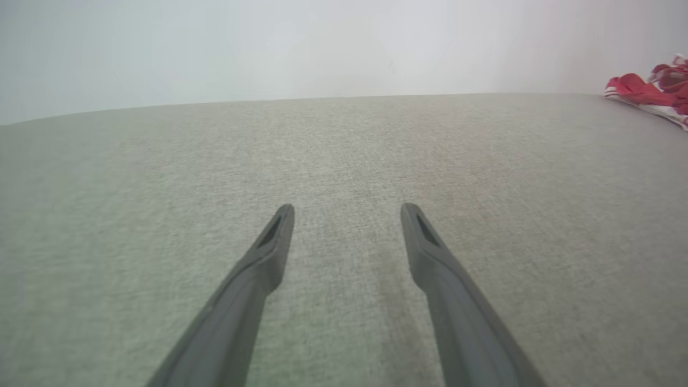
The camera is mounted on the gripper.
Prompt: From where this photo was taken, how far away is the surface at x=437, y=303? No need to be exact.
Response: The distance between the lens and the surface at x=437, y=303 is 8cm.

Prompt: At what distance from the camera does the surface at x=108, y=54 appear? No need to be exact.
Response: The range from the camera to the surface at x=108, y=54 is 38cm.

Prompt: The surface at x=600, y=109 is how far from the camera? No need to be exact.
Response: The estimated depth of the surface at x=600, y=109 from the camera is 34cm.

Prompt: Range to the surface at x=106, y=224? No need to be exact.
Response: The surface at x=106, y=224 lies at roughly 14cm from the camera.

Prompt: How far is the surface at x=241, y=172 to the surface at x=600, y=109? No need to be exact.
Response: The surface at x=600, y=109 lies at a distance from the surface at x=241, y=172 of about 46cm.

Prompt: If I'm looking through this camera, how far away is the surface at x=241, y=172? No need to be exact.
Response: The range from the camera to the surface at x=241, y=172 is 17cm.

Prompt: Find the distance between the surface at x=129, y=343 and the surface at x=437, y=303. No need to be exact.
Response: The surface at x=129, y=343 and the surface at x=437, y=303 sit about 11cm from each other.

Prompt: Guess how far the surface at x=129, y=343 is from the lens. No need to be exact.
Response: The surface at x=129, y=343 has a depth from the camera of 10cm.

